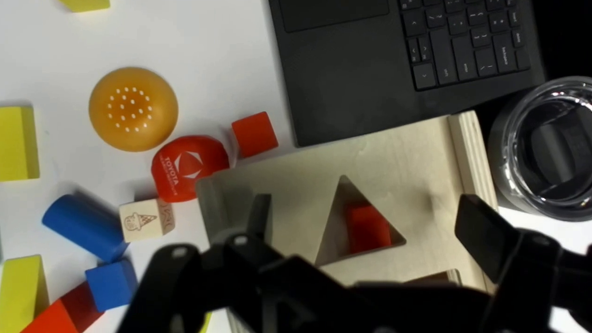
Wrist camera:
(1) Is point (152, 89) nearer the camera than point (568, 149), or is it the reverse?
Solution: point (568, 149)
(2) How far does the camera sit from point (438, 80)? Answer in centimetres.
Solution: 29.5
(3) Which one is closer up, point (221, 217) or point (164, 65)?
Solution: point (221, 217)
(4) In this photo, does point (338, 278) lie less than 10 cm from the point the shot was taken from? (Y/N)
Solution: N
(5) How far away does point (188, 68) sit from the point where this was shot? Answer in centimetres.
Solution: 29.4
